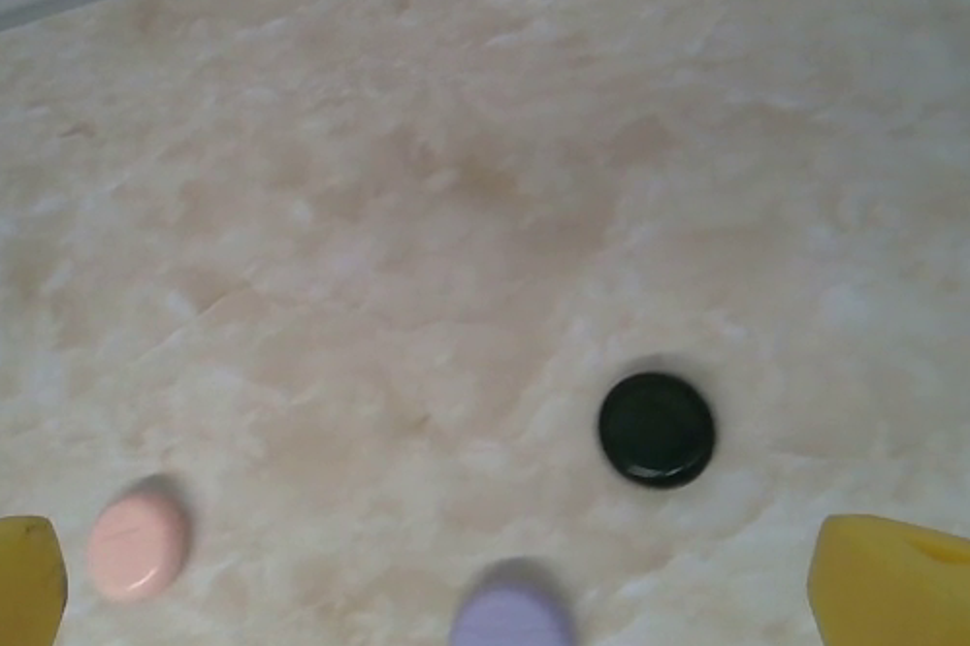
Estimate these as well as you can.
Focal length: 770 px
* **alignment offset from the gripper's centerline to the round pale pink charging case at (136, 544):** 14 centimeters to the left, 20 centimeters down.
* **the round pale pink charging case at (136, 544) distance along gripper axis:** 20 centimeters.
